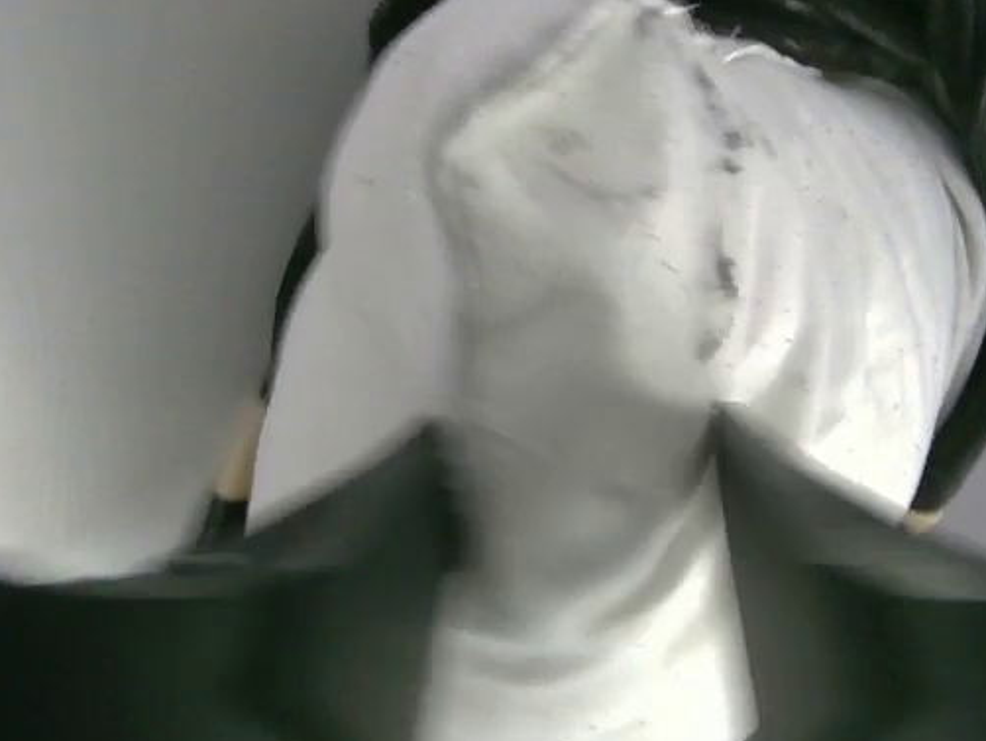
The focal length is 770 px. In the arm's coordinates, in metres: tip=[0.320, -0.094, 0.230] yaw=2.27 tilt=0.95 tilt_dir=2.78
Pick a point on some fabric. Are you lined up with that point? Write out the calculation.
Fabric: at (609, 219)
Spot straight below the gripper: (107, 205)
Gap right in the image ≈ 0.003 m
Gap up in the image ≈ 0.042 m
Image right, in the arm's axes = (cos(yaw), sin(yaw)) = (cos(2.27), sin(2.27)) = (-0.644, 0.765)
Image up, in the arm's axes = (-sin(yaw), cos(yaw)) = (-0.765, -0.644)
Move = gap right × image right + gap up × image up = 0.003 × (-0.644, 0.765) + 0.042 × (-0.765, -0.644) = (-0.034, -0.025) m
New position = tip + move = (0.320, -0.094) + (-0.034, -0.025) = (0.286, -0.119) m
Distance to move = √((-0.034)² + (-0.025)²) = 0.042 m
Lined up (within 0.02 m)? 0.042 ≥ 0.02, so no
